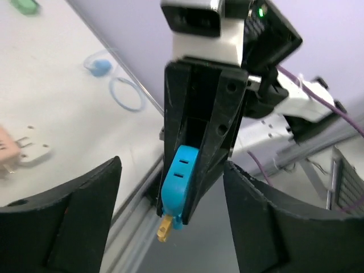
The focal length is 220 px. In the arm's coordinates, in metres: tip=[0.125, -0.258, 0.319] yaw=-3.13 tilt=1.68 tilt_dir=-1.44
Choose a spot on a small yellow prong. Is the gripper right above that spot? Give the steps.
Small yellow prong: pixel (165, 228)
Where the gripper would land: (16, 271)
Error right in the image ≈ 0.036 m
Error up in the image ≈ -0.016 m, after correcting for the viewing angle (in raw pixels, the point is above the landing spot)
Image right, in the arm's axes = (cos(yaw), sin(yaw)) = (cos(-3.13), sin(-3.13)) = (-1.000, -0.012)
Image up, in the arm's axes = (-sin(yaw), cos(yaw)) = (0.012, -1.000)
Move = error right · image right + error up · image up = 0.036 · (-1.000, -0.012) + (-0.016) · (0.012, -1.000) = (-0.036, 0.016) m
Goal = tip + move = (0.125, -0.258) + (-0.036, 0.016) = (0.089, -0.242) m
Distance to move = √((-0.036)² + 0.016²) = 0.039 m
Lined up (within 0.02 m)? 0.039 ≥ 0.02, so no
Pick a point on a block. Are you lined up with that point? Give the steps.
Block: pixel (181, 179)
Where the gripper would land: (16, 271)
Error right in the image ≈ 0.022 m
Error up in the image ≈ 0.008 m
Image right, in the arm's axes = (cos(yaw), sin(yaw)) = (cos(-3.13), sin(-3.13)) = (-1.000, -0.012)
Image up, in the arm's axes = (-sin(yaw), cos(yaw)) = (0.012, -1.000)
Move = error right · image right + error up · image up = 0.022 · (-1.000, -0.012) + 0.008 · (0.012, -1.000) = (-0.022, -0.008) m
Goal = tip + move = (0.125, -0.258) + (-0.022, -0.008) = (0.103, -0.266) m
Distance to move = √((-0.022)² + (-0.008)²) = 0.023 m
Lined up (within 0.02 m)? 0.023 ≥ 0.02, so no
